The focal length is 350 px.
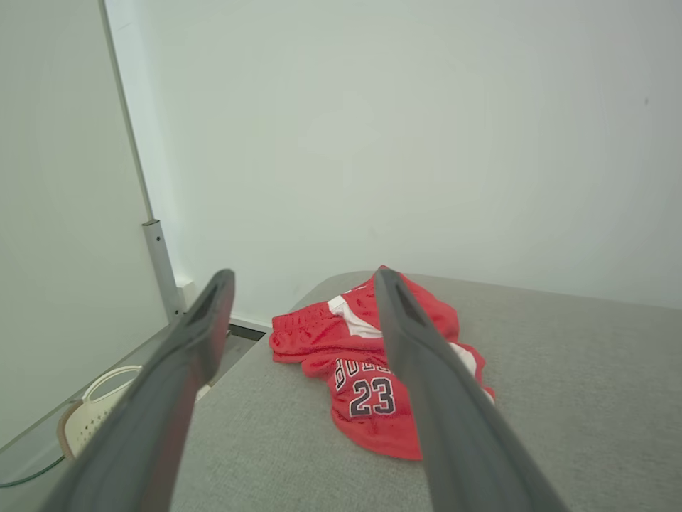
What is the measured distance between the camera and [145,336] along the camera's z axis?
0.841 m

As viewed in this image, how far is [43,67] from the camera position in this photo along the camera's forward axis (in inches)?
23.68

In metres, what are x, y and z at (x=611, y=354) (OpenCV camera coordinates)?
(0.265, 0.097, 0.356)

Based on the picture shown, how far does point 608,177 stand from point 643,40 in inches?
7.52

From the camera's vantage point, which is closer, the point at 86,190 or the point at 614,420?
the point at 614,420

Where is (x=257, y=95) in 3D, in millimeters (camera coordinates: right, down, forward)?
(-181, -351, 745)

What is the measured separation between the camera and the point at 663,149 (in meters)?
0.545

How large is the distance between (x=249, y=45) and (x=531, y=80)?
0.536 metres

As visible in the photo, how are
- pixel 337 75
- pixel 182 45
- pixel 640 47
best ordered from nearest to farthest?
pixel 640 47, pixel 337 75, pixel 182 45

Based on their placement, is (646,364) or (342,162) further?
(342,162)

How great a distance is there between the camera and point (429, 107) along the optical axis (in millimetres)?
639

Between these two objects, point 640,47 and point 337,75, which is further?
point 337,75

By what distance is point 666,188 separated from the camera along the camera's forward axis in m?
0.559

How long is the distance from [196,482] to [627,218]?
0.703 meters

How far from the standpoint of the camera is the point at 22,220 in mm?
575

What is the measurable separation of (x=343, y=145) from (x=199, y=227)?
1.543 feet

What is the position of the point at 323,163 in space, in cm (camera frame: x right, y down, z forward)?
(-3.7, -19.7, 74.0)

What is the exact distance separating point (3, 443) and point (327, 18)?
1014 mm

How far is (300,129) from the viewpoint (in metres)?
0.735

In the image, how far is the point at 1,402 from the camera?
54.1 cm

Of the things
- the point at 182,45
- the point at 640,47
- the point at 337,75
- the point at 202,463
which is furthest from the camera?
the point at 182,45

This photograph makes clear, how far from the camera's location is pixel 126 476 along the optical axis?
0.165 ft

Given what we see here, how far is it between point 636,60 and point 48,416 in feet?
3.937
